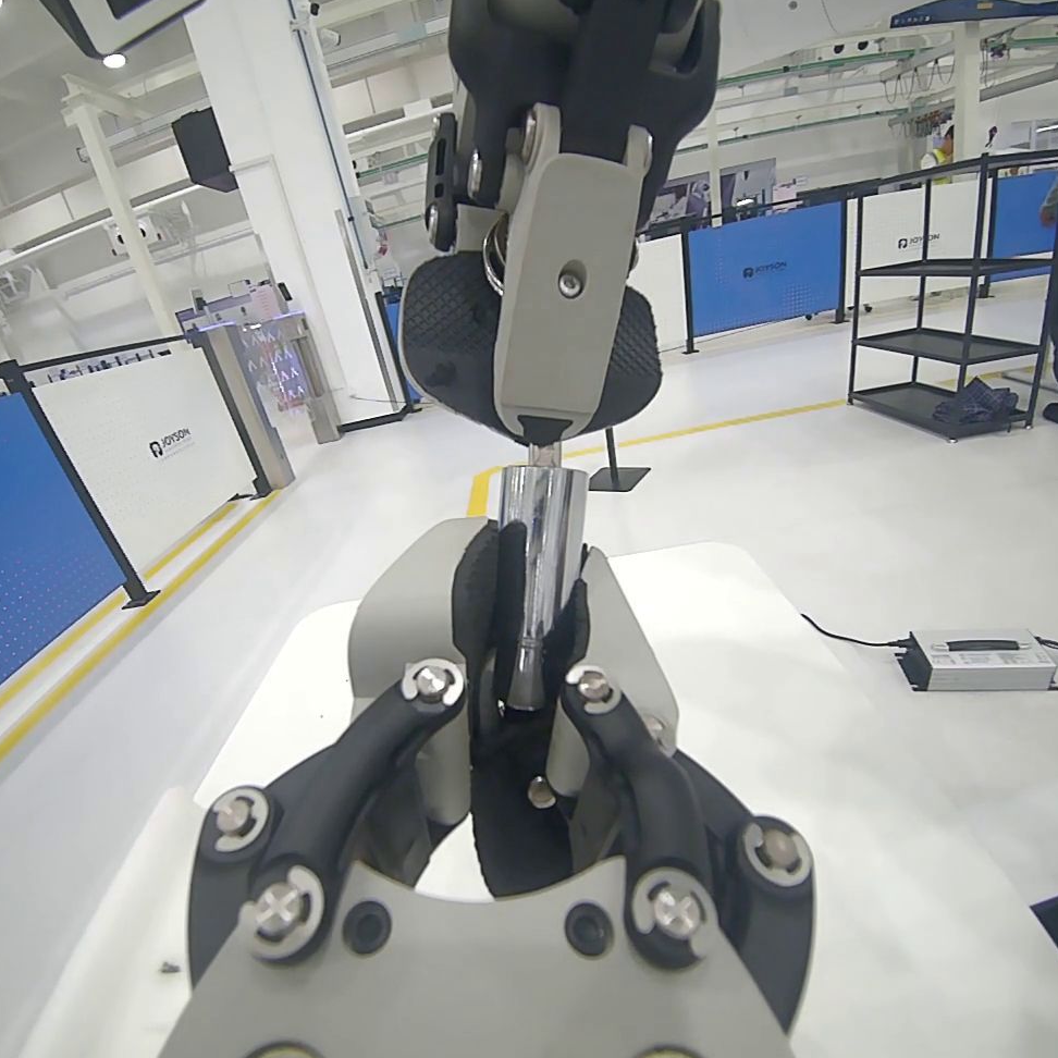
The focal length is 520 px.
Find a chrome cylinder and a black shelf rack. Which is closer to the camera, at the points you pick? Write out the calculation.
Chrome cylinder: pixel (541, 499), depth ≈ 10.6 cm
Black shelf rack: pixel (909, 398), depth ≈ 257.4 cm
Depths: 10.6 < 257.4
Answer: chrome cylinder
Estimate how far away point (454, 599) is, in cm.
9.1
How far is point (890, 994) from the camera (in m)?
0.25
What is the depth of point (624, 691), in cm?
9.1
